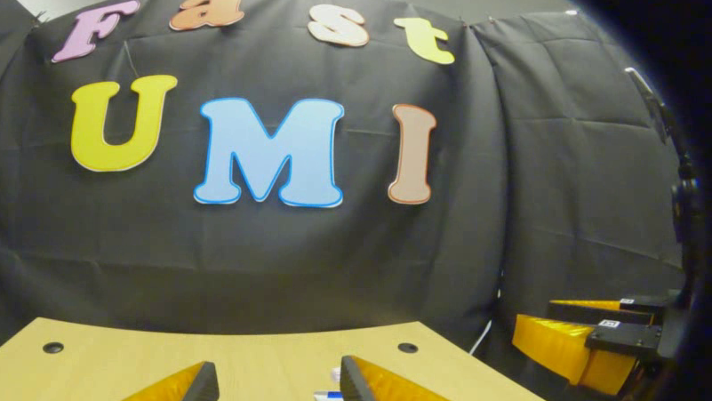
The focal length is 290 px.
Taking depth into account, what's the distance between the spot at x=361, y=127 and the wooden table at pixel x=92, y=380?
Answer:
82.2 centimetres
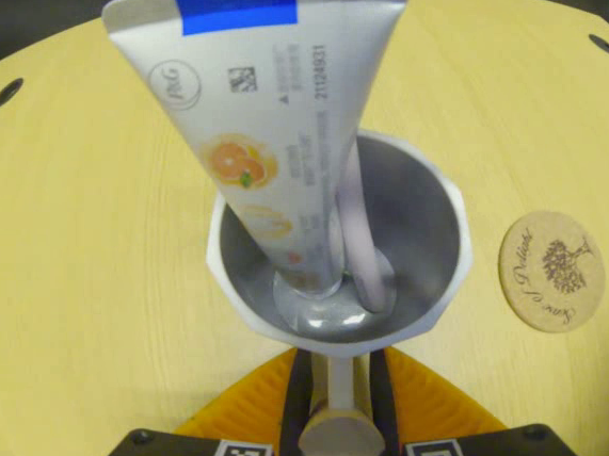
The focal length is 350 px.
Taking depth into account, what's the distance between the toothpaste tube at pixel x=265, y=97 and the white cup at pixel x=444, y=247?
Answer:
8.1 centimetres
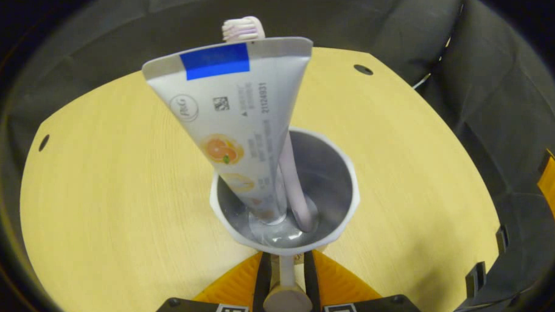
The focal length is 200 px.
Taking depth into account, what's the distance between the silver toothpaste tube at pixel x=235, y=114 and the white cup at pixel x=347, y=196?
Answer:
8.1 centimetres
